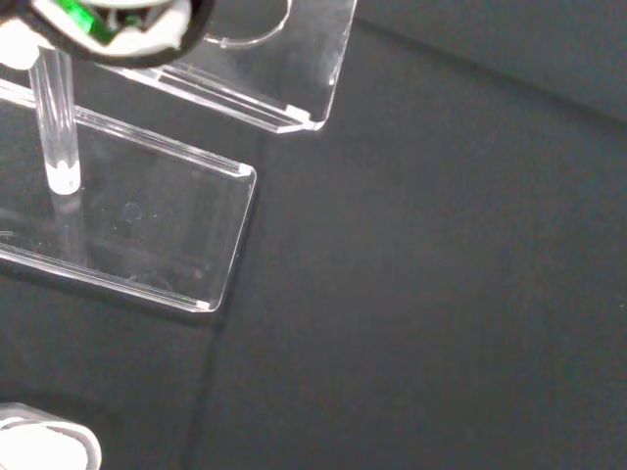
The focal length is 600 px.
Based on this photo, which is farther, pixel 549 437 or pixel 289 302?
pixel 549 437

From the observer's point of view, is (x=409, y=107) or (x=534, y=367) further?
(x=409, y=107)

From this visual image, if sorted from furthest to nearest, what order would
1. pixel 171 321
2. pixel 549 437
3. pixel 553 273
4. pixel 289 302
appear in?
pixel 553 273
pixel 549 437
pixel 289 302
pixel 171 321

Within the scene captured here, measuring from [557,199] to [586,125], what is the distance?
0.083 metres

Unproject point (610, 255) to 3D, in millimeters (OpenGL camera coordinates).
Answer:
(219, -14, -450)

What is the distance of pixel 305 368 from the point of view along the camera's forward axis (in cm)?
34.2

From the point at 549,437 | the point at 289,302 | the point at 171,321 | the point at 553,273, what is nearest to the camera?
the point at 171,321

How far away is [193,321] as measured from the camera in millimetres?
331

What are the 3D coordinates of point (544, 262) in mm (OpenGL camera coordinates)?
(161, -19, -427)

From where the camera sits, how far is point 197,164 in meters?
0.365

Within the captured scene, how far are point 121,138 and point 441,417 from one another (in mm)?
252

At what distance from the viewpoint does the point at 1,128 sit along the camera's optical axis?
33.4 centimetres

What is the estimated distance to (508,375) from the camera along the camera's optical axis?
38.4 cm

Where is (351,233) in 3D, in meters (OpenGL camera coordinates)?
(0.022, 0.002, -0.384)

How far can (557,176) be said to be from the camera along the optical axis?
0.462m

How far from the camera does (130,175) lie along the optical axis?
348 millimetres

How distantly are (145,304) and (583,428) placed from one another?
11.20 inches

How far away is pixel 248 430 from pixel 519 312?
199 millimetres

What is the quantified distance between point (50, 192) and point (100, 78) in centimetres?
8.2

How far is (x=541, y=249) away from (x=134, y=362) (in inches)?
11.28

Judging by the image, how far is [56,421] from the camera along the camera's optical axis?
0.907 ft

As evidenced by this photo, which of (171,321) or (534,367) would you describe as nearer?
(171,321)

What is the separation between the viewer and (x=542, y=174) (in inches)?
17.98
